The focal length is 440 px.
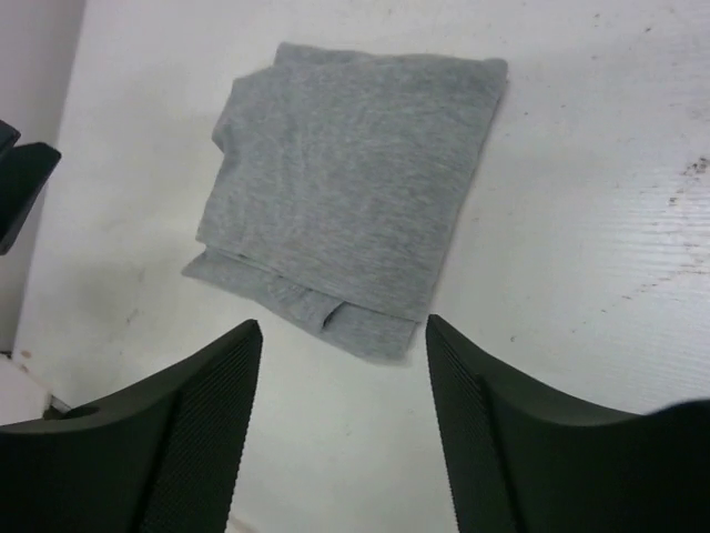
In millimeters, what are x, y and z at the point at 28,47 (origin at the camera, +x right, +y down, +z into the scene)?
(-474, -322, 623)

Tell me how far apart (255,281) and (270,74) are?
15.7 centimetres

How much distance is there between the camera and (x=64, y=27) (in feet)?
2.15

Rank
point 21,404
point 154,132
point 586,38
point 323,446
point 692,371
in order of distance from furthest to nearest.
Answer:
point 21,404
point 154,132
point 323,446
point 586,38
point 692,371

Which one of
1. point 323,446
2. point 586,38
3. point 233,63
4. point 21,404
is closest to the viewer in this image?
point 586,38

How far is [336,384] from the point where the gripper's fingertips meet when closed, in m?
0.15

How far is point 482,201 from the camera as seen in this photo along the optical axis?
250mm

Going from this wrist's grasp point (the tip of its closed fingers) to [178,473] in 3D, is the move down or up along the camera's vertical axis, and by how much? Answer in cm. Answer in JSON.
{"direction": "down", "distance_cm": 1.9}

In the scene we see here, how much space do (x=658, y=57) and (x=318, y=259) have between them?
0.667ft

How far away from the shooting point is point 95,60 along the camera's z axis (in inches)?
22.54

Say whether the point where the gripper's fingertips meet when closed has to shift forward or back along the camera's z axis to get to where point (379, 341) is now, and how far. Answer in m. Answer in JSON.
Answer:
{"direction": "forward", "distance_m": 0.093}

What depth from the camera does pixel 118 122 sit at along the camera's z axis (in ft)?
1.68

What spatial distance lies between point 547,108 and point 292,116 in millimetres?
166

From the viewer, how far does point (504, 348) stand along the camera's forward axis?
232 mm

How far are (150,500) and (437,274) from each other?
8.17 inches

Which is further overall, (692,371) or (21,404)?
(21,404)

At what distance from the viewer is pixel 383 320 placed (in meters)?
0.24

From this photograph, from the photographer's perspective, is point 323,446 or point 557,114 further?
point 323,446

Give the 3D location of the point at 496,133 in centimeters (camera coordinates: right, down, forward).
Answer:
(8.0, -7.9, 25.0)

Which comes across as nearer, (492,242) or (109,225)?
(492,242)

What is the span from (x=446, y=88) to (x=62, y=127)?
0.60m

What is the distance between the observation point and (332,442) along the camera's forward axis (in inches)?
11.26

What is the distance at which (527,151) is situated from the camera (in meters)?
0.24

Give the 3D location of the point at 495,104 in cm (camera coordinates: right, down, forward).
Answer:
(7.6, -9.1, 23.8)

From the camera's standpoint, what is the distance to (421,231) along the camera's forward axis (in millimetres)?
240

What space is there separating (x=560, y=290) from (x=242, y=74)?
324mm

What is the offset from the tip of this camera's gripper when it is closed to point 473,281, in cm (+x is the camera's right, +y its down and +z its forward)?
(7.1, -1.3, 9.8)
